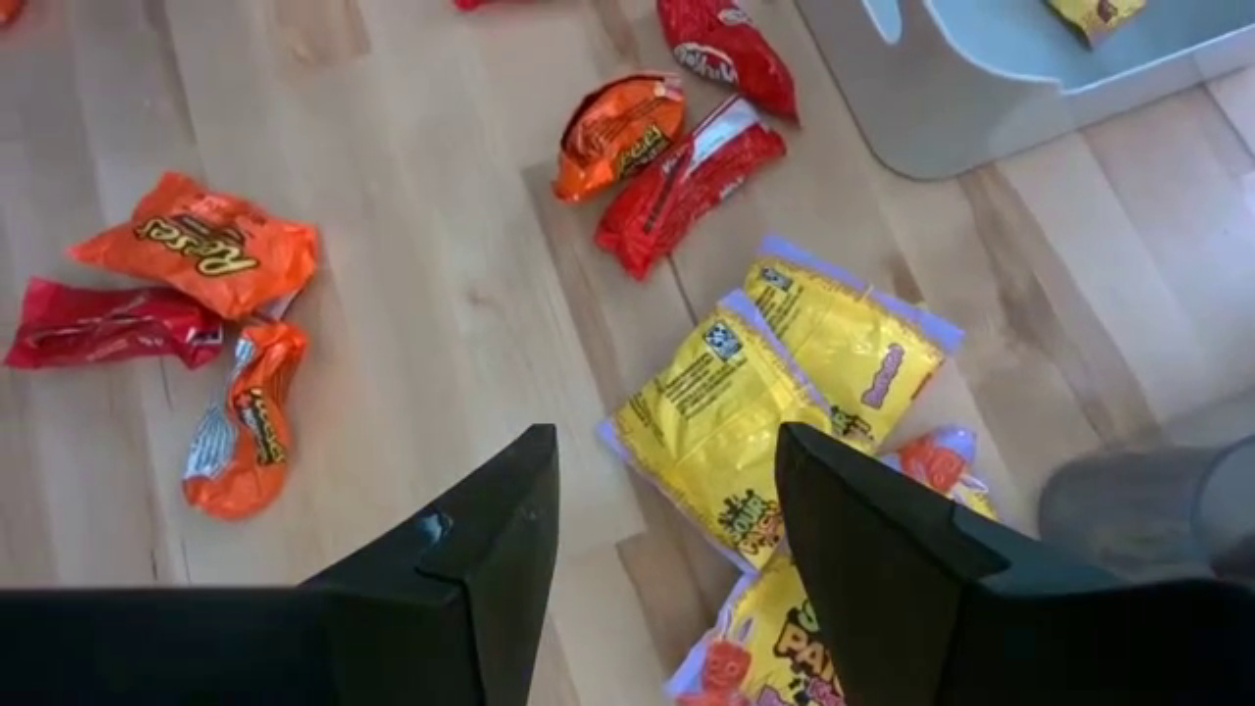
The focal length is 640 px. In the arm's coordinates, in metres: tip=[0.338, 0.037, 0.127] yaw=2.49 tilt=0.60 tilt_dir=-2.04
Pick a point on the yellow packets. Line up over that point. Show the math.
Yellow packets: at (787, 401)
Where the gripper would land: (696, 478)
Offset right in the picture ≈ 0.032 m
Offset up in the picture ≈ 0.026 m
Picture right, in the arm's axes = (cos(yaw), sin(yaw)) = (cos(2.49), sin(2.49)) = (-0.795, 0.606)
Picture up, in the arm's axes = (-sin(yaw), cos(yaw)) = (-0.606, -0.795)
Move = offset right × picture right + offset up × picture up = 0.032 × (-0.795, 0.606) + 0.026 × (-0.606, -0.795) = (-0.041, -0.001) m
Goal = tip + move = (0.338, 0.037) + (-0.041, -0.001) = (0.297, 0.036) m
Distance to move = √((-0.041)² + (-0.001)²) = 0.041 m
Lined up to begin with (within 0.02 m)? 0.041 ≥ 0.02, so no
